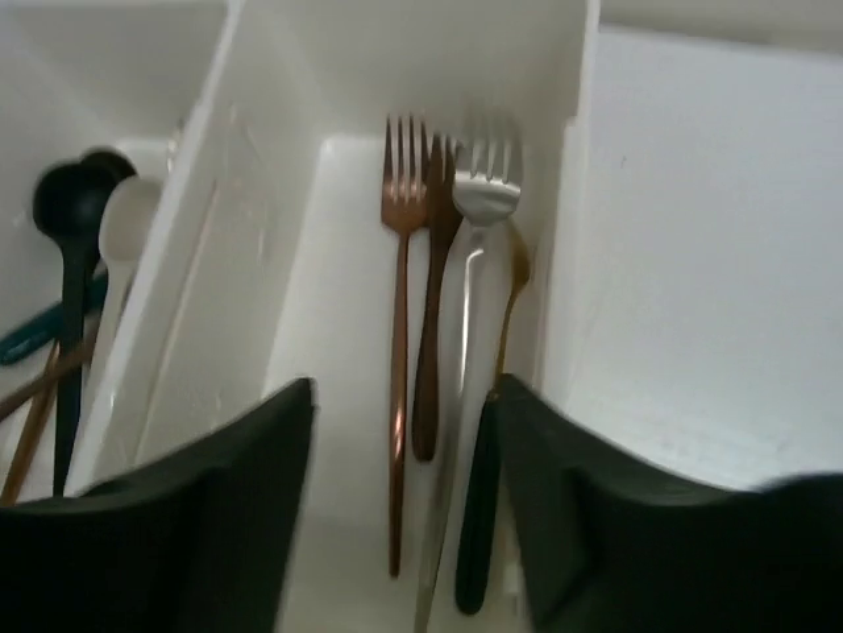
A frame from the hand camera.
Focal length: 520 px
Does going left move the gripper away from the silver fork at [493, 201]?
yes
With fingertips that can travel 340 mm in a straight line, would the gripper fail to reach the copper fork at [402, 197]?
no
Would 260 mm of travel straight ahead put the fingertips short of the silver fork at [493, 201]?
no
